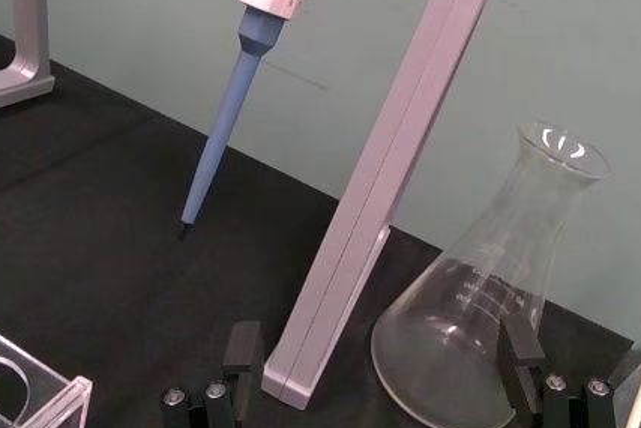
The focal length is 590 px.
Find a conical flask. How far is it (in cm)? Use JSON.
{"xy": [497, 289], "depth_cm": 26.3}
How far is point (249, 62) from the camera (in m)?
0.248
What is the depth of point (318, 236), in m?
0.399
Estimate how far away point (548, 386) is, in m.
0.149
